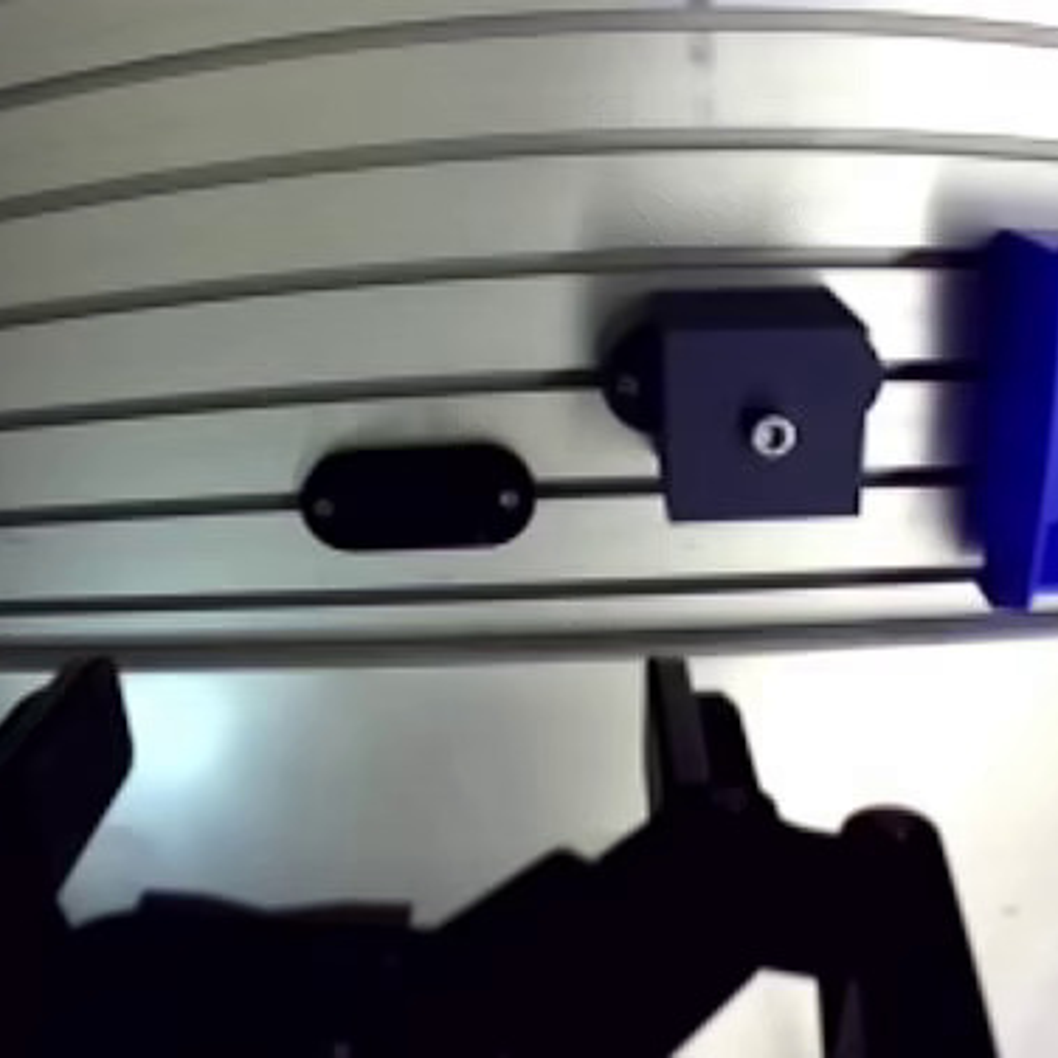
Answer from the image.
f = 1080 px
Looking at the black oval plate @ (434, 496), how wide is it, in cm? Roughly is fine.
4 cm.
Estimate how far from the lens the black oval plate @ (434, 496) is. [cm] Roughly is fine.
46 cm.
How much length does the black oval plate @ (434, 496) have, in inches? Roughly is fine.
4 in.
